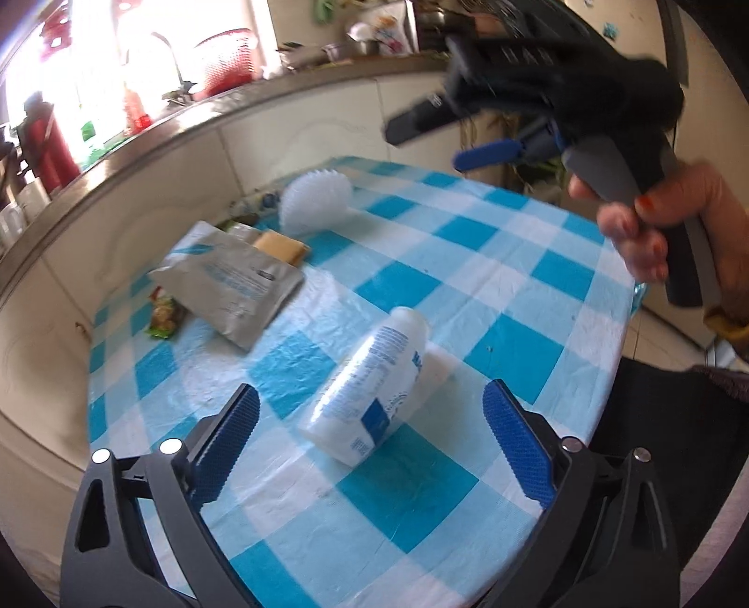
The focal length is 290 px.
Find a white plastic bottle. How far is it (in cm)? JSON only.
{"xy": [369, 398], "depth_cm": 13.5}
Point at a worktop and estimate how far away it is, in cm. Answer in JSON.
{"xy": [539, 281], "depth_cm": 22.1}
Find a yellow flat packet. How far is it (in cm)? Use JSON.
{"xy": [280, 247], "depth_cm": 29.2}
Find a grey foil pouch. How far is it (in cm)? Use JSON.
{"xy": [231, 281], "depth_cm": 24.4}
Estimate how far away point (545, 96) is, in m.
0.085
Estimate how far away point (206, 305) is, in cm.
22.5
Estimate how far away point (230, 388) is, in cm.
19.6
